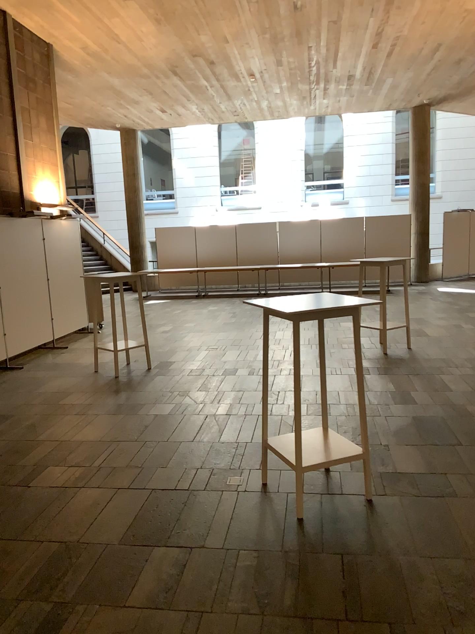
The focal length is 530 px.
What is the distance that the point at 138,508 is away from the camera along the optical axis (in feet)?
10.2

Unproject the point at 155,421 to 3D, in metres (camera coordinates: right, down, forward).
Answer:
(-0.69, 0.96, 4.54)

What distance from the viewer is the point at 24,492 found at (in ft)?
10.9

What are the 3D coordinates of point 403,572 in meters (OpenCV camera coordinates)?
(0.77, 1.21, 2.43)

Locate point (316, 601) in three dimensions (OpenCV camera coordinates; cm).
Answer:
(34, 125, 226)

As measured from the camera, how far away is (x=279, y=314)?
2932 millimetres

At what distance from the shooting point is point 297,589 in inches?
92.1

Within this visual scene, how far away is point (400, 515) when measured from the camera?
290 cm

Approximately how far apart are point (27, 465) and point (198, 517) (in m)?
1.46

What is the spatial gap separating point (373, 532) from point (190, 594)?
3.32 ft

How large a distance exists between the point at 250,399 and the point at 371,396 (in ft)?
3.72

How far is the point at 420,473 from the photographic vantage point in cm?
337

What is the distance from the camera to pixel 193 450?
390 cm

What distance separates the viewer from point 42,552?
8.85 ft

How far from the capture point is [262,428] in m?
3.26

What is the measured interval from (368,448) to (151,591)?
76.5 inches
